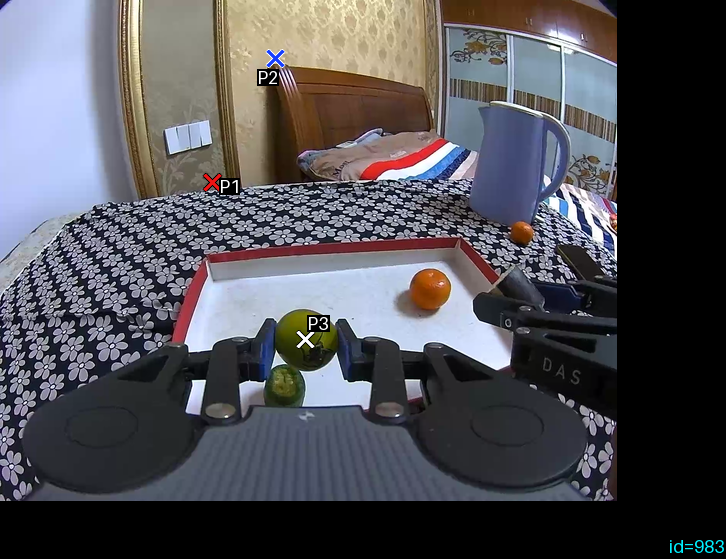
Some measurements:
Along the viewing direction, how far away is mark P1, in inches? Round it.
40 inches, roughly.

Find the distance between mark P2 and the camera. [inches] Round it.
Its depth is about 41 inches.

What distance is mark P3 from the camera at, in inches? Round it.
Around 5 inches.

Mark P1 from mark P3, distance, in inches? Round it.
Somewhere around 40 inches.

